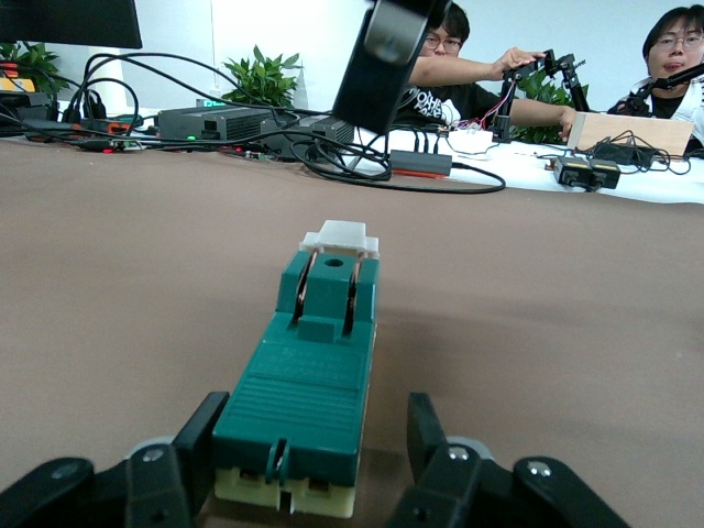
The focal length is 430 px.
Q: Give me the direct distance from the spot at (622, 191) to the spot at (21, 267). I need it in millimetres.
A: 768 millimetres
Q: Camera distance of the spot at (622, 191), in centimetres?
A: 67.6 centimetres
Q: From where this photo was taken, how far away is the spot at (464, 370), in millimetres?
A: 209 millimetres
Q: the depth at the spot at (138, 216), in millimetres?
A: 379 millimetres
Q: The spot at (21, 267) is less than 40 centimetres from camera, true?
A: Yep
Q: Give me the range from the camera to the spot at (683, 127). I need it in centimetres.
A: 102.7 centimetres
